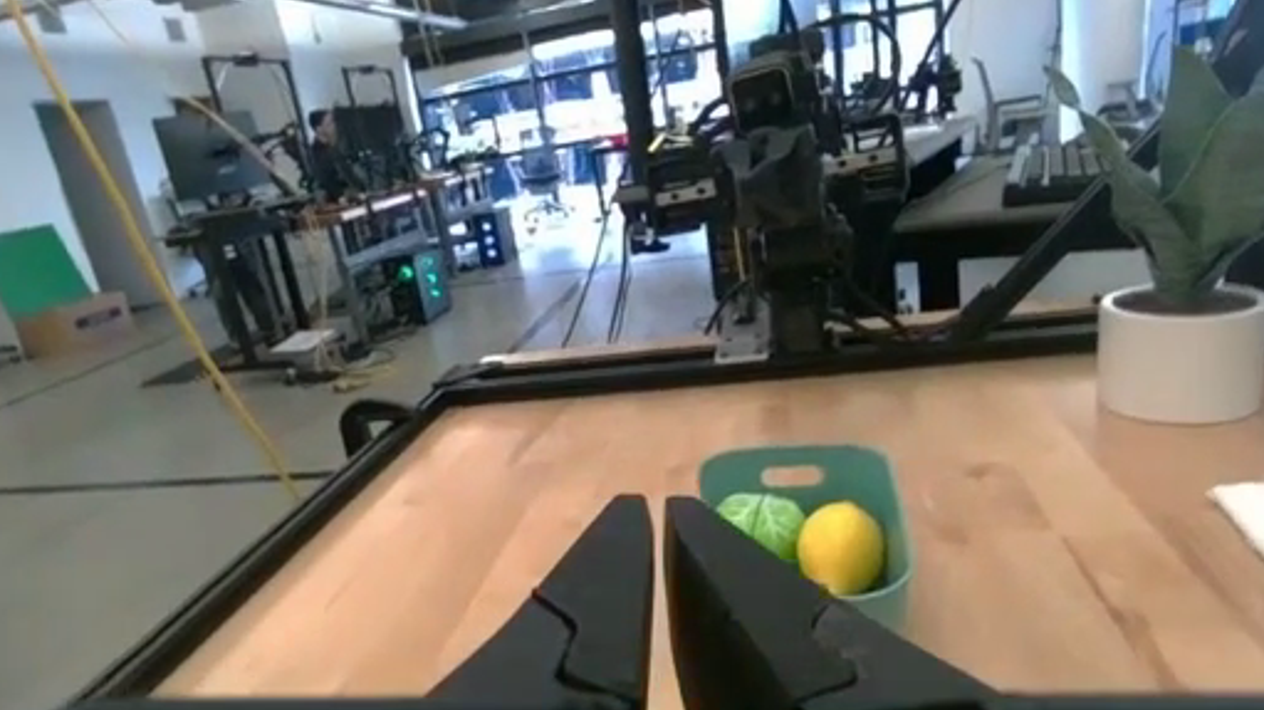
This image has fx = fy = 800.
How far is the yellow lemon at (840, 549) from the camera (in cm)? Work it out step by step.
Physical span ≈ 4.3 cm
Edges: (800, 549), (884, 549)
Apparent span = 884 − 800 = 84 px
Depth = focal length × physical span ÷ apparent span = 800 × 4.3 ÷ 84 = 41.0 cm
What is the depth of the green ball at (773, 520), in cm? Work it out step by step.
Physical span ≈ 4.0 cm
Edges: (738, 495), (798, 538)
Apparent span = √((798 − 738)² + (538 − 495)²) = 74 px
Depth = focal length × physical span ÷ apparent span = 800 × 4.0 ÷ 74 = 43.2 cm
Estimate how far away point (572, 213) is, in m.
5.365
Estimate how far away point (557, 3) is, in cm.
525.3
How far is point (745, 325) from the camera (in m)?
0.859
